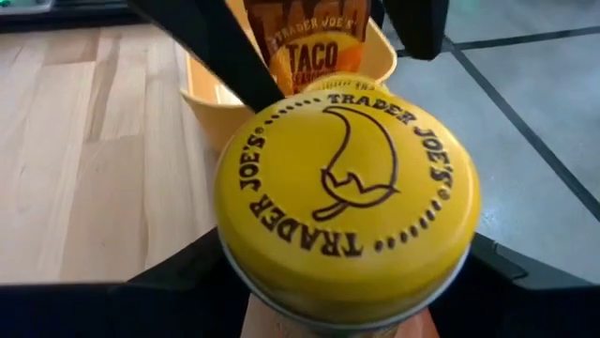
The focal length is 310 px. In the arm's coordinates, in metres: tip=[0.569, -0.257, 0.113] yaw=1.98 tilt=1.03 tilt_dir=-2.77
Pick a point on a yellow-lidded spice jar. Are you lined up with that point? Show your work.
Yellow-lidded spice jar: pixel (346, 221)
Where the gripper would land if it went straight down: (329, 221)
Offset right in the image ~ -0.006 m (measured in the arm's xy plane; from this camera angle, the point appears right of the landing spot)
Offset up in the image ~ -0.026 m
Image right, in the arm's axes = (cos(yaw), sin(yaw)) = (cos(1.98), sin(1.98)) = (-0.398, 0.917)
Image up, in the arm's axes = (-sin(yaw), cos(yaw)) = (-0.917, -0.398)
Move = offset right * image right + offset up * image up = -0.006 * (-0.398, 0.917) + (-0.026) * (-0.917, -0.398) = (0.026, 0.005) m
New position = tip + move = (0.569, -0.257) + (0.026, 0.005) = (0.595, -0.252) m
Length of the move = sqrt(0.026**2 + 0.005**2) = 0.026 m
Lined up (within 0.02 m)? 0.026 >= 0.02, so no
